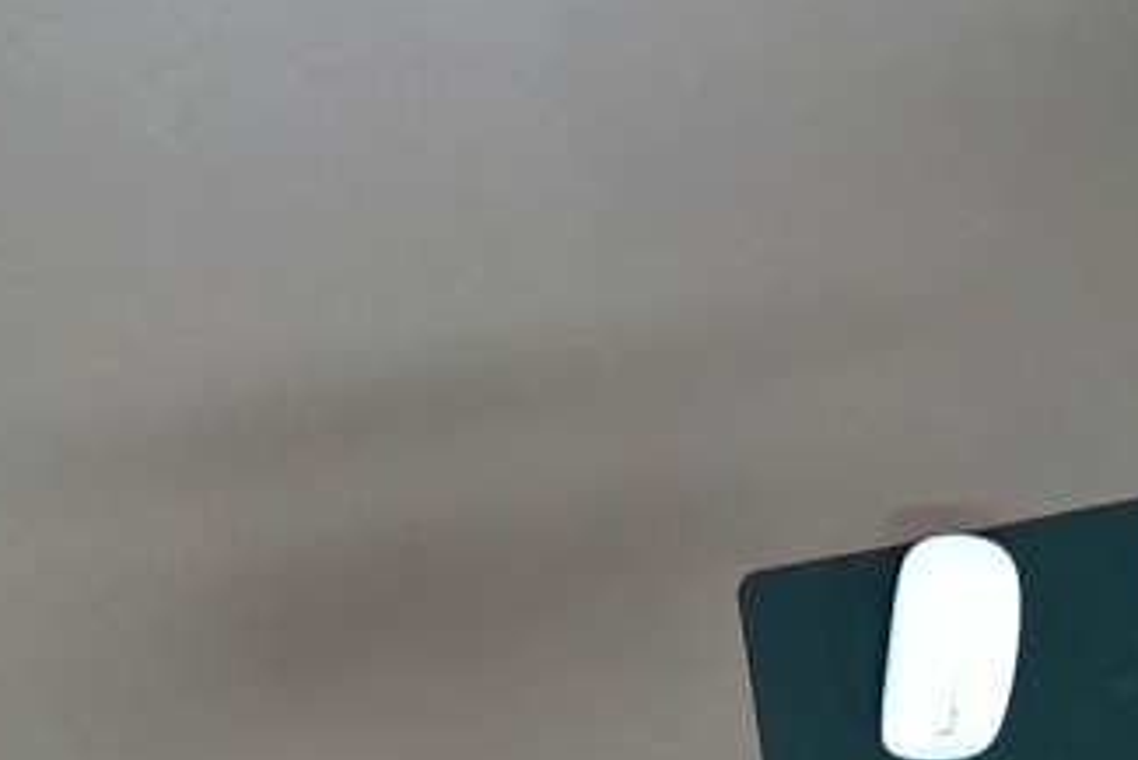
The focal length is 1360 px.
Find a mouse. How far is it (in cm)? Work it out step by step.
Pixel: (957, 611)
Endpoints: (892, 642), (1018, 656)
Span in the image = sqrt((1018 - 892)^2 + (656 - 642)^2) = 127 px
True span ≈ 6.0 cm
Depth = focal length * true span / span in the image = 1360 * 6.0 / 127 = 64.3 cm
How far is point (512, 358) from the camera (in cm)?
60.7
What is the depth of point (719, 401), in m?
0.615
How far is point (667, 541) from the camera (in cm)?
62.8
